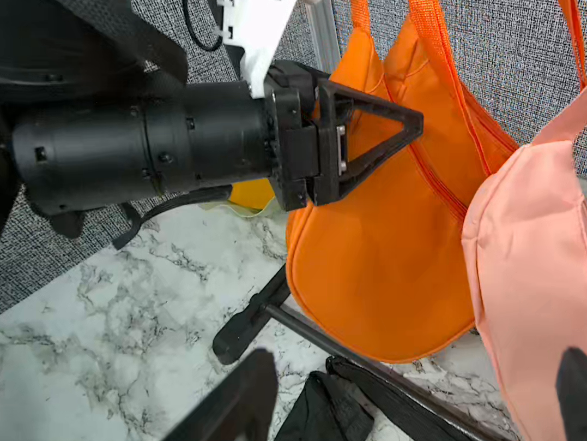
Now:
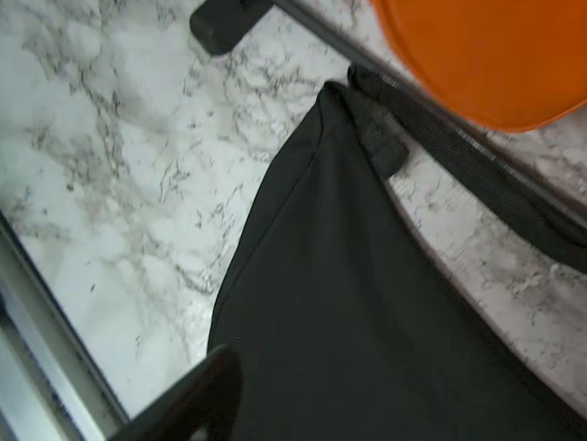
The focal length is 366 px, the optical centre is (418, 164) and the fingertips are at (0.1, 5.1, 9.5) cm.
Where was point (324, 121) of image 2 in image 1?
[309, 405]
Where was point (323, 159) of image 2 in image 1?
[309, 438]
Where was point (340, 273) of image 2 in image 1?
out of view
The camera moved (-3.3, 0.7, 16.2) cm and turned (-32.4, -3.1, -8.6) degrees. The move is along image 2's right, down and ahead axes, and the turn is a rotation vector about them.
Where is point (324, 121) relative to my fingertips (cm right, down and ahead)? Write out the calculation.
Match in image 1: (309, 405)
Lens distortion: small, but non-square pixels can throw off triangulation
Depth ≈ 27.8 cm
Right of the camera ≈ -7.2 cm
Down from the camera ≈ -3.1 cm
Offset = (right, down, depth) - fingertips = (-7.2, -3.1, 27.8) - (0.1, 5.1, 9.5) = (-7.3, -8.2, 18.3) cm
Between the fingers? no
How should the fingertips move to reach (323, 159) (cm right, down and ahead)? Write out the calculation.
Match in image 1: (309, 438)
Lens distortion: small, but non-square pixels can throw off triangulation
Depth ≈ 26.8 cm
Right of the camera = (x - centre x) · depth / focal length = (323 - 418) · 26.8 / 366 = -7.0 cm
Down from the camera = (y - centre y) · depth / focal length = (159 - 164) · 26.8 / 366 = -0.4 cm
Offset = (right, down, depth) - fingertips = (-7.0, -0.4, 26.8) - (0.1, 5.1, 9.5) = (-7.1, -5.5, 17.3) cm
Between the fingers? no
